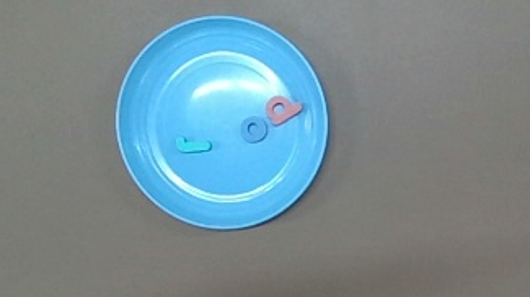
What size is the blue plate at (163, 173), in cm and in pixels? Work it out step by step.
Real size ≈ 19.8 cm
Edge pixels: (222, 17), (222, 229)
Size in pixels = 229 - 17 = 212 px
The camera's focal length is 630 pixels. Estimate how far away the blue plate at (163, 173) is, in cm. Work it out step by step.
Depth = focal length × real size / size in pixels = 630 × 19.8 / 212 = 58.8 cm
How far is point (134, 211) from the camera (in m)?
0.626
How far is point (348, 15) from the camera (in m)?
0.600
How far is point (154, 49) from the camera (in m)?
0.586
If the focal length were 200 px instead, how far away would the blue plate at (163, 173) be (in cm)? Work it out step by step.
Depth = focal length × real size / size in pixels = 200 × 19.8 / 212 = 18.7 cm
